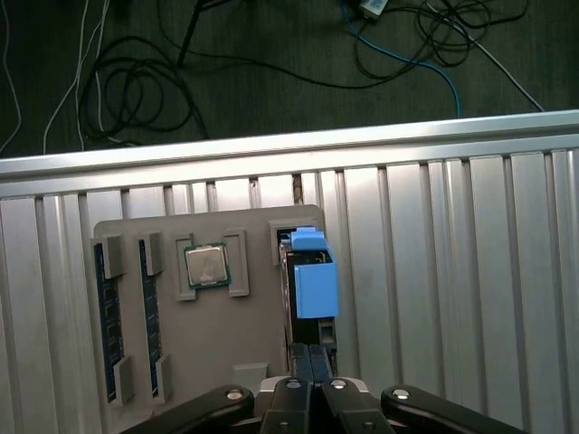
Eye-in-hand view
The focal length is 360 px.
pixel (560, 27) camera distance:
46.6 inches
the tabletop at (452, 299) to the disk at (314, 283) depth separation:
6.5 inches
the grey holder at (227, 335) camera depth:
12.8 inches
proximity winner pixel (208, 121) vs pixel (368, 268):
pixel (368, 268)
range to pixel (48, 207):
13.0 inches
